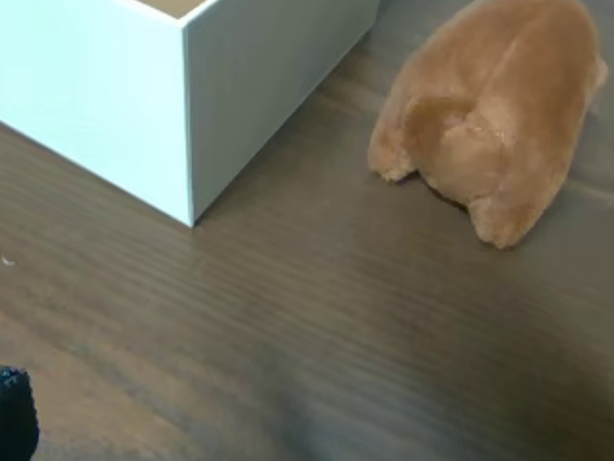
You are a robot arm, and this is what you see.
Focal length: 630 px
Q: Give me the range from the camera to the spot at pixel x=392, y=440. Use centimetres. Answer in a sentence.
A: I'd say 22.4cm.
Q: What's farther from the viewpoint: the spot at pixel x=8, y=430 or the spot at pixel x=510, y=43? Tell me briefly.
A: Probably the spot at pixel x=510, y=43.
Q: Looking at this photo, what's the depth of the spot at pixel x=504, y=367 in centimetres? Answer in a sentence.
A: I'd estimate 24.6cm.
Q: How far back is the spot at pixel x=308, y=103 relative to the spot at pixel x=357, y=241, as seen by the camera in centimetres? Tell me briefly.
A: 4.8cm, approximately.
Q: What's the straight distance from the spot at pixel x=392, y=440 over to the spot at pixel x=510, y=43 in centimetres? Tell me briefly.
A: About 15.6cm, straight-line.
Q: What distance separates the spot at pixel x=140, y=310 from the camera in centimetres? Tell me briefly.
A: Approximately 24.3cm.
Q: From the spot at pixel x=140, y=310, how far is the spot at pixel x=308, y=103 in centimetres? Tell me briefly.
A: Somewhere around 14.0cm.
